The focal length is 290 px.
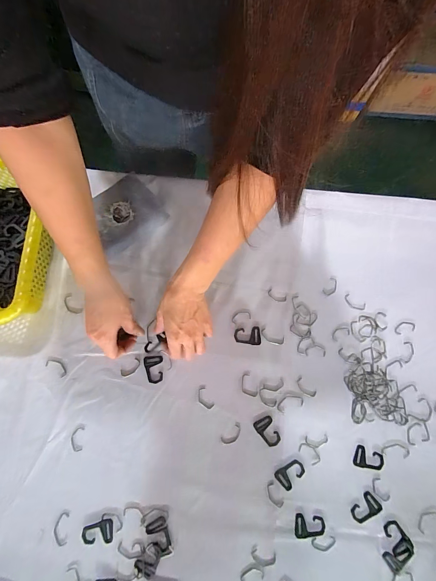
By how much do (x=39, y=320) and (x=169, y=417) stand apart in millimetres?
262

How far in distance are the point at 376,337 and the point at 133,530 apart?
0.46 m

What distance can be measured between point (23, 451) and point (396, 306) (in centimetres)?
62.9

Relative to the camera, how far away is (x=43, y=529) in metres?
0.40

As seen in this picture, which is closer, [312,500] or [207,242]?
[207,242]

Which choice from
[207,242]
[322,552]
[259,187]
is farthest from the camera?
[322,552]

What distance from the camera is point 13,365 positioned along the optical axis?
44.6cm

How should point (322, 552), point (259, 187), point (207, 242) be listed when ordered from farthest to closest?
1. point (322, 552)
2. point (207, 242)
3. point (259, 187)

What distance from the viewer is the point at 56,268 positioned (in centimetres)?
48.1

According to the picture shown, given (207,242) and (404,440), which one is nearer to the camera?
(207,242)

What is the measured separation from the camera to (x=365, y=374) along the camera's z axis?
0.45 metres

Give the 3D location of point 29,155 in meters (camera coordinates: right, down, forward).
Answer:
(-0.182, -0.131, 0.276)

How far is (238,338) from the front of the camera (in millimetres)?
463

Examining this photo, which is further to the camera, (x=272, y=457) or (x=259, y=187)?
(x=272, y=457)

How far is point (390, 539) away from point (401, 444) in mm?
127

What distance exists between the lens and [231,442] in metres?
0.43

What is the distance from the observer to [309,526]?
405 millimetres

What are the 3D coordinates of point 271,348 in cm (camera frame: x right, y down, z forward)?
(8.6, 9.4, 45.8)

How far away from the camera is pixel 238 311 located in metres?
0.47

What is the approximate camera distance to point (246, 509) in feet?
1.34

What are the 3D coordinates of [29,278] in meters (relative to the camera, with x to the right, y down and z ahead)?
(-0.263, -0.017, 0.399)

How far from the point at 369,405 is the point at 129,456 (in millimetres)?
374

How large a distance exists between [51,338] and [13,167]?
0.28 meters
